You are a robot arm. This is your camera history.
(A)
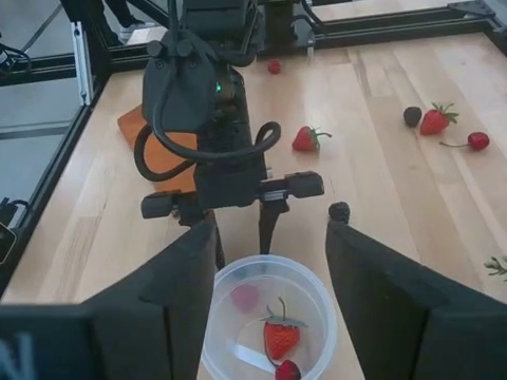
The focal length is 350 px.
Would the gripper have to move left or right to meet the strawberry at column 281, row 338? right
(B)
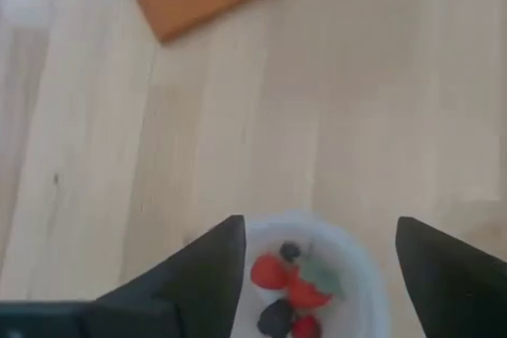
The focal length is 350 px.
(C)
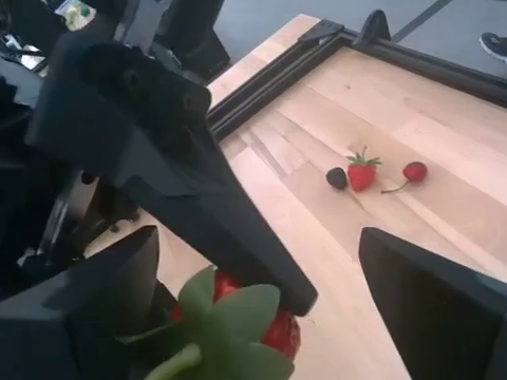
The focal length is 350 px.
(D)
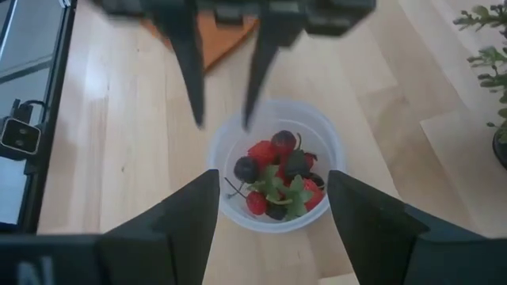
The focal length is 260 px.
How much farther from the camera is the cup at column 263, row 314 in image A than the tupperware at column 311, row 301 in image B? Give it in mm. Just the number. 105
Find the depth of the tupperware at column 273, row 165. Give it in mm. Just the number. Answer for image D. 239
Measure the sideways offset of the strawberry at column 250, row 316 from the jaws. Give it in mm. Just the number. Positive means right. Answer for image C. -7
